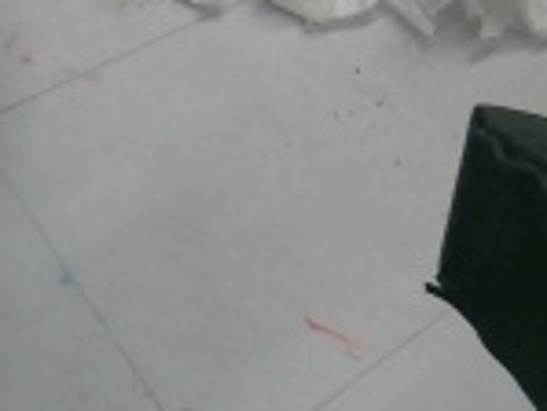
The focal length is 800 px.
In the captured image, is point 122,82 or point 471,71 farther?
point 471,71

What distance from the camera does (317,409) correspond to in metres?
0.16

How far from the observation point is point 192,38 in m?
0.20

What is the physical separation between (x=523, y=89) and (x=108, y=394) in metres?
0.14

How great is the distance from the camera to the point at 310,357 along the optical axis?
0.556 feet

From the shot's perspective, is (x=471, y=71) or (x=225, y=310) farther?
(x=471, y=71)

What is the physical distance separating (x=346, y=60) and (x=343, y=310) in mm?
68

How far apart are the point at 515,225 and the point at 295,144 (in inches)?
3.98

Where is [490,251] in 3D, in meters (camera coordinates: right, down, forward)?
(0.024, 0.005, 0.101)

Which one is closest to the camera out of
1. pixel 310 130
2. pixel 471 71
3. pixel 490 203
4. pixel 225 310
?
pixel 490 203

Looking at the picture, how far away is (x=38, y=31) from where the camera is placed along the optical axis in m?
0.19

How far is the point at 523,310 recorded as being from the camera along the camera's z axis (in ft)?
0.32

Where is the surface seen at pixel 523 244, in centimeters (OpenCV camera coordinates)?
(2.7, 0.4, 9.6)

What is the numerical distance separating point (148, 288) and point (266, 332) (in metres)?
0.03

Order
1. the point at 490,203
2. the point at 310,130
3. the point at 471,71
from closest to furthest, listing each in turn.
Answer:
1. the point at 490,203
2. the point at 310,130
3. the point at 471,71

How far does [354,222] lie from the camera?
0.618 feet

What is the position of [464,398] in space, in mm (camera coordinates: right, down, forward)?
(38, 40, 176)

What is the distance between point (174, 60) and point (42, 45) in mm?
32

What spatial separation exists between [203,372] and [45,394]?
0.03 meters

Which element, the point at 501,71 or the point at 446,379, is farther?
the point at 501,71

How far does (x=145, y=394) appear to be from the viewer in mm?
154

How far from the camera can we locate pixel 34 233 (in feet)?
0.53

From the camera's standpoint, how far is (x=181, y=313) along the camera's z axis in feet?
0.54
